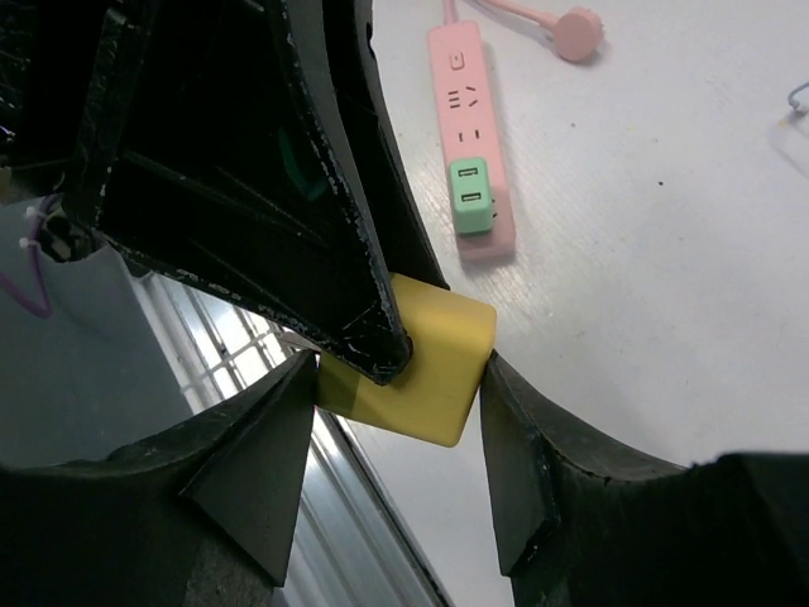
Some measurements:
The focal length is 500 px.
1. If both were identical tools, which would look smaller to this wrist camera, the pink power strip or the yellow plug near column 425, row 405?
The pink power strip.
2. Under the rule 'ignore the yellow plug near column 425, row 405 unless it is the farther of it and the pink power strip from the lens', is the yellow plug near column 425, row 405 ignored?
Yes.
